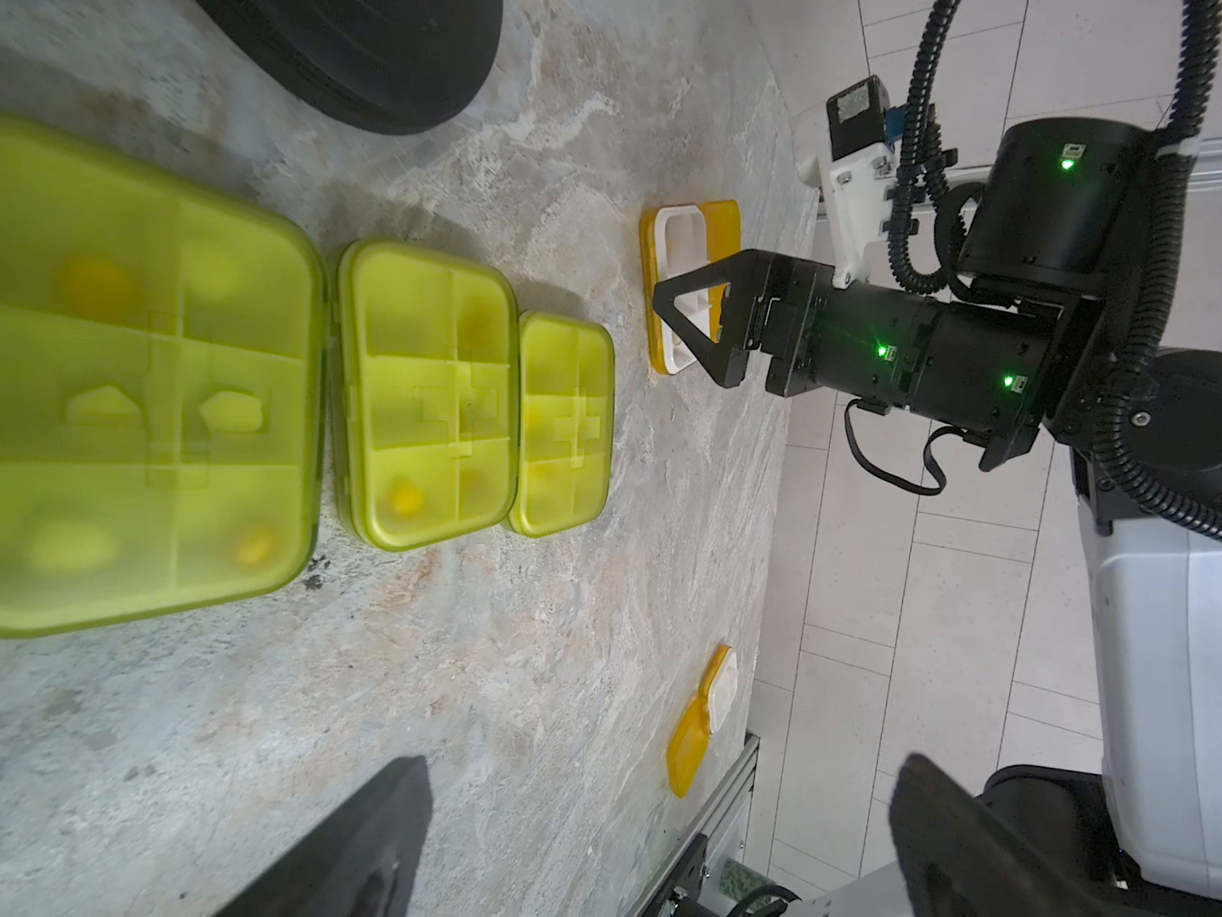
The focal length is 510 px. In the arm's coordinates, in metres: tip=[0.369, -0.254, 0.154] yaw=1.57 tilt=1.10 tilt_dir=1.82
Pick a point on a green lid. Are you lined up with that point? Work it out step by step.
Green lid: pixel (138, 316)
Where the gripper would land if lowered straight down: (265, 605)
Offset right in the picture: about -0.021 m
Offset up in the picture: about 0.079 m
Picture right, in the arm's axes = (cos(yaw), sin(yaw)) = (cos(1.57), sin(1.57)) = (0.001, 1.000)
Picture up, in the arm's axes = (-sin(yaw), cos(yaw)) = (-1.000, 0.001)
Move = offset right * picture right + offset up * picture up = -0.021 * (0.001, 1.000) + 0.079 * (-1.000, 0.001) = (-0.079, -0.021) m
Goal = tip + move = (0.369, -0.254) + (-0.079, -0.021) = (0.290, -0.275) m
Distance to move = sqrt((-0.079)^2 + (-0.021)^2) = 0.082 m
Lined up (within 0.02 m)? 0.082 >= 0.02, so no
